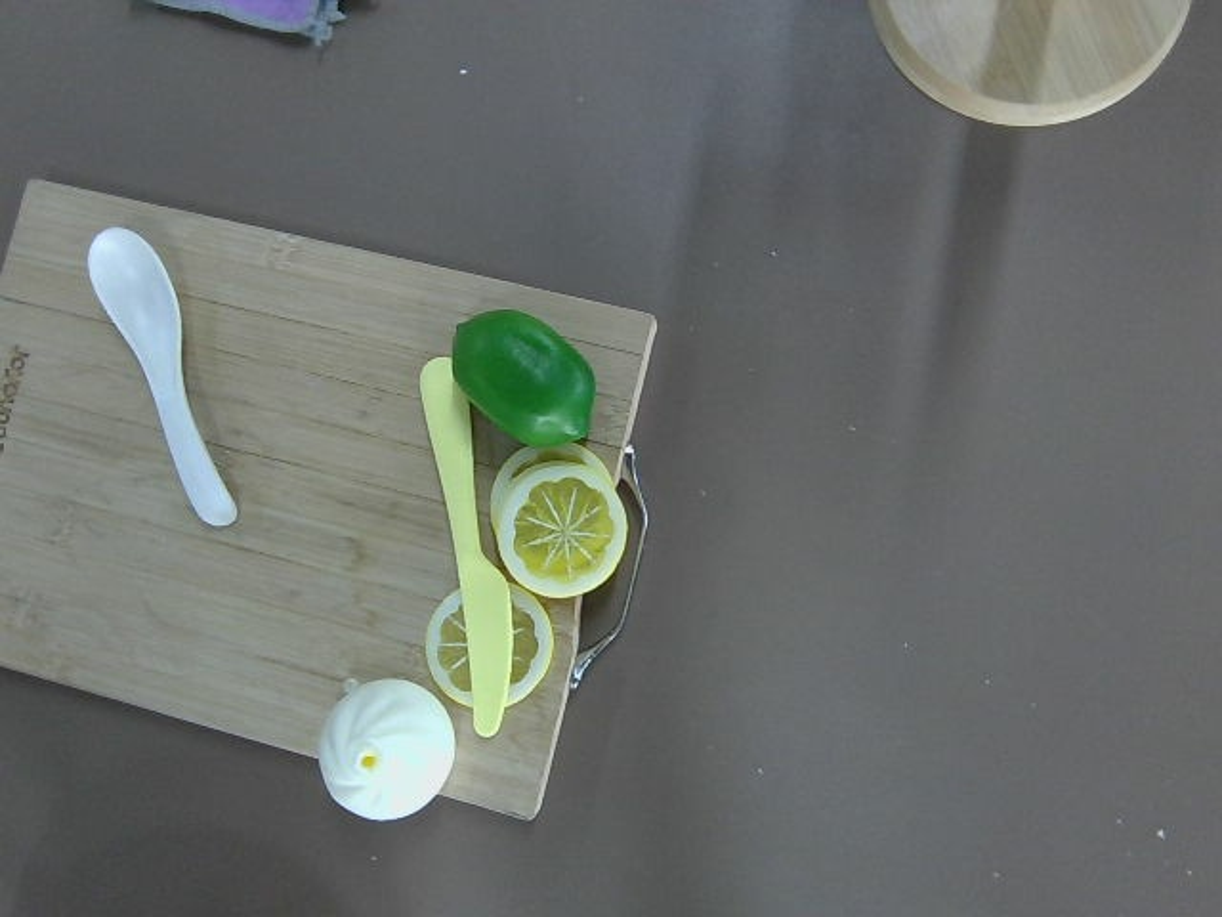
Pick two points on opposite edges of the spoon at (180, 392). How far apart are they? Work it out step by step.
Real span ≈ 14.8 cm
Endpoints: (107, 229), (236, 516)
Apparent span = √((236 - 107)² + (516 - 229)²) = 315 px
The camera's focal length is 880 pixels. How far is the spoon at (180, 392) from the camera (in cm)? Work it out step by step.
Depth = focal length × real span / apparent span = 880 × 14.8 / 315 = 41.3 cm
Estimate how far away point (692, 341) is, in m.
0.423
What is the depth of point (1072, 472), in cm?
40.3
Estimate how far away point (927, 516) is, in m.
0.407
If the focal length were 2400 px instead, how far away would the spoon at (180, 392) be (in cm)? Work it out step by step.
Depth = focal length × real span / apparent span = 2400 × 14.8 / 315 = 112.8 cm
